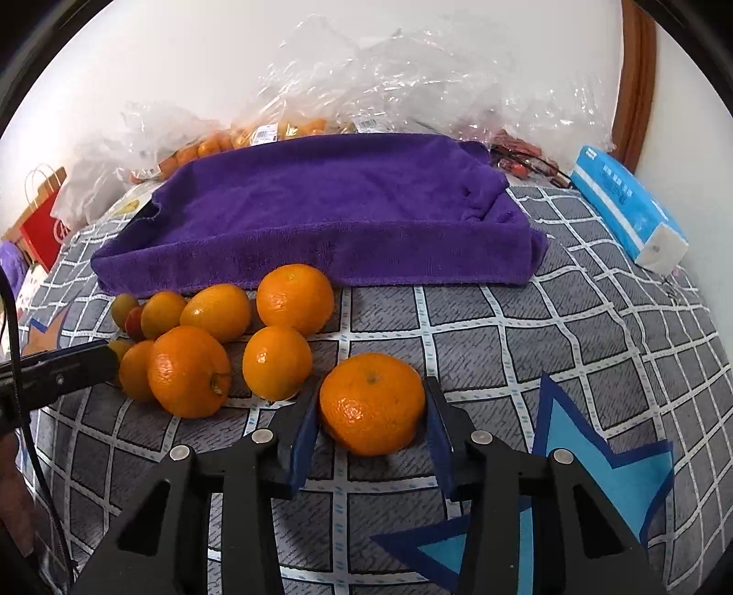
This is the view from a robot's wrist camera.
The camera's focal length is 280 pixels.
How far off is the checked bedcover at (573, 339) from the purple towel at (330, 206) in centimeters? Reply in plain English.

The 3D distance between the purple towel at (330, 206) and the checked bedcover at (573, 339) comes to 20.1 cm.

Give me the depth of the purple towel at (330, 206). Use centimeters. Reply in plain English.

The scene depth at the purple towel at (330, 206) is 21.9 cm.

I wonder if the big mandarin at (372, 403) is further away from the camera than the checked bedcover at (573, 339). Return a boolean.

false

